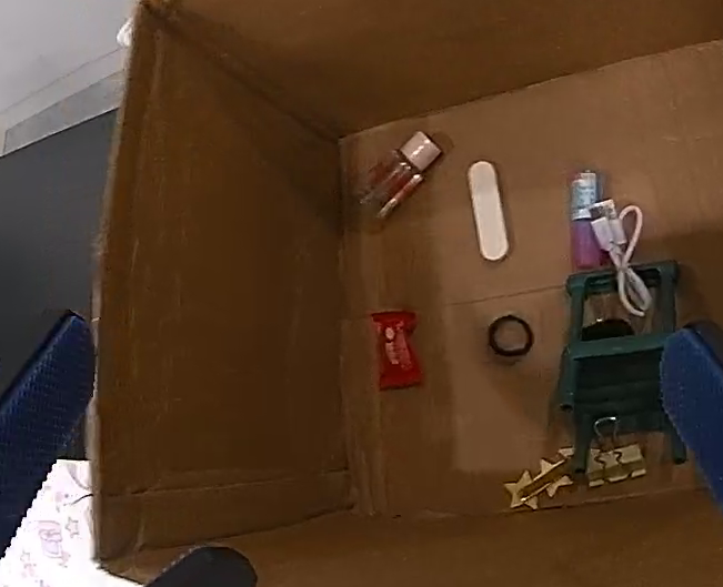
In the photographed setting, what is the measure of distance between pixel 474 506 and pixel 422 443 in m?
0.048

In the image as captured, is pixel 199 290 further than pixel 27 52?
No

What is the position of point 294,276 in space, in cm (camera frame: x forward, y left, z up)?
(37.7, 3.7, 0.9)

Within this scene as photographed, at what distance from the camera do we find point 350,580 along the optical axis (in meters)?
0.230

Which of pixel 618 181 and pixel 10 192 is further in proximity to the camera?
pixel 10 192

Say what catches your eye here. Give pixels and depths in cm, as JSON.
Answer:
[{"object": "box", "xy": [262, 264], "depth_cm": 35.0}]

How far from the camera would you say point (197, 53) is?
0.310 m

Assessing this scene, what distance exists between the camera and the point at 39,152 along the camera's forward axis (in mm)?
632

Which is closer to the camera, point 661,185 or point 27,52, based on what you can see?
point 661,185

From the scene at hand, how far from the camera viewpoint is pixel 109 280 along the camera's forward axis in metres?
0.257

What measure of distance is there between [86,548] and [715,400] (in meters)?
0.537

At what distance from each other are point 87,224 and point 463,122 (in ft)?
1.161

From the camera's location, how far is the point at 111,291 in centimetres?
25.8

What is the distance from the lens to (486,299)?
37.7cm

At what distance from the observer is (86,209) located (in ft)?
1.885

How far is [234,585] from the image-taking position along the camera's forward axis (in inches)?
4.43

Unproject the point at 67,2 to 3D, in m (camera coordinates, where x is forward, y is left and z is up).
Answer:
(1.247, 0.630, 0.584)

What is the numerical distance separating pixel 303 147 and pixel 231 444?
179 millimetres
